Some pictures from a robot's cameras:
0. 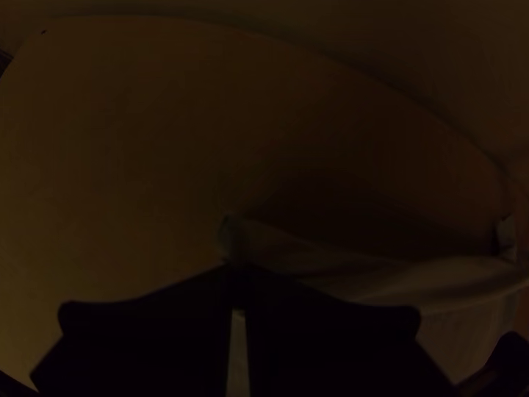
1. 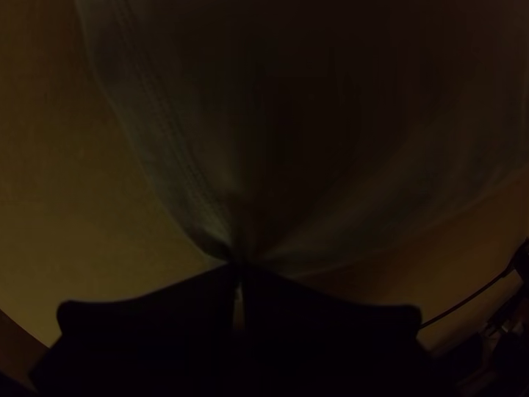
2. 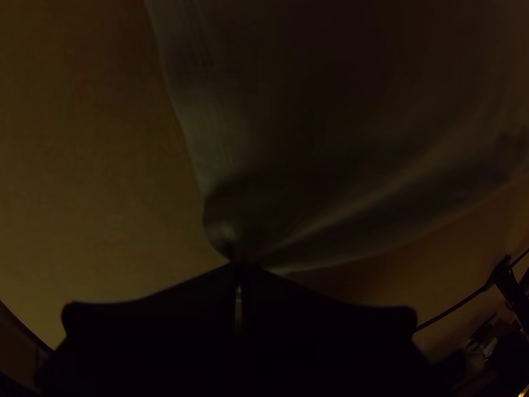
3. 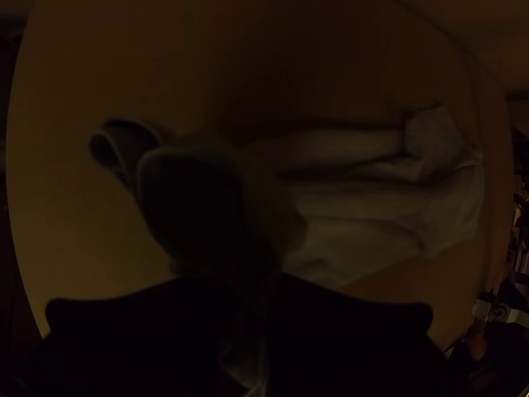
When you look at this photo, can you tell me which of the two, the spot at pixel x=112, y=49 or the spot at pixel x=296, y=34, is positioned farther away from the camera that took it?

spot at pixel x=296, y=34

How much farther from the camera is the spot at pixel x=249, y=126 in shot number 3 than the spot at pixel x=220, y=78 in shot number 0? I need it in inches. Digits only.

1.2

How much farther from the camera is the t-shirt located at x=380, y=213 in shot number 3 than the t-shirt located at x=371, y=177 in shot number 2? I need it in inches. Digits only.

5.5

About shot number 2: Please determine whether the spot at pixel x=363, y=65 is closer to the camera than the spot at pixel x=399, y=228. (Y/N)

Y.

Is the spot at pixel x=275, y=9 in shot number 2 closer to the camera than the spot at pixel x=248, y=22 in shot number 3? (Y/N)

Y.

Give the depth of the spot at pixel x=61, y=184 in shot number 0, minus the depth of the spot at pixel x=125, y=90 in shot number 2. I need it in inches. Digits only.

2.2

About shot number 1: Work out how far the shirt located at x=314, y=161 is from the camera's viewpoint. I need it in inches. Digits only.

3.3

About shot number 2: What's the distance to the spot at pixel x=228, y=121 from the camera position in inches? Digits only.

4.0

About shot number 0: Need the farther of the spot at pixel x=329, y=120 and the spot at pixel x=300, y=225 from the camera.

spot at pixel x=329, y=120

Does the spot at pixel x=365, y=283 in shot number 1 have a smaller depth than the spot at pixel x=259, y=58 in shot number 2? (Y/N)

N.

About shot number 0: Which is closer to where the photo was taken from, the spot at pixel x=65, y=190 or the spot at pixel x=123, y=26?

spot at pixel x=65, y=190

